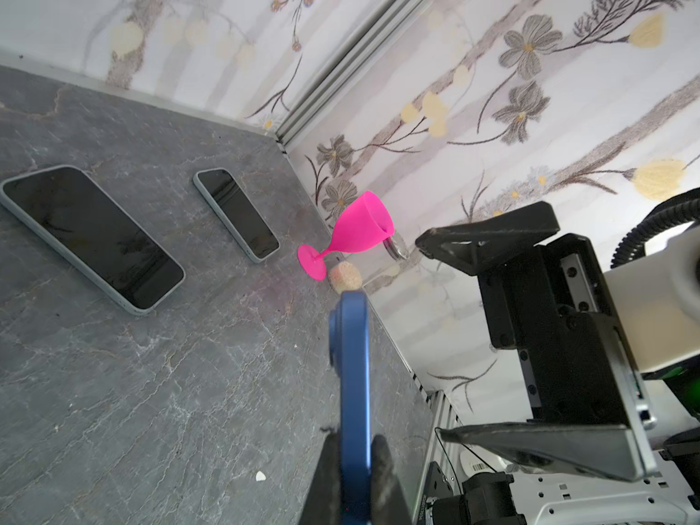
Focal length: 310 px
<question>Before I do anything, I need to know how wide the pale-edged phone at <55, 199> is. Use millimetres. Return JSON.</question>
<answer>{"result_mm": 75}</answer>
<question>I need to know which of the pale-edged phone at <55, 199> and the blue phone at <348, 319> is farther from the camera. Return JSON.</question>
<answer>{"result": "pale-edged phone"}</answer>
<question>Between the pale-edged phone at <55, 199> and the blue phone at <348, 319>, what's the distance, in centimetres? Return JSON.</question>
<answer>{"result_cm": 34.7}</answer>
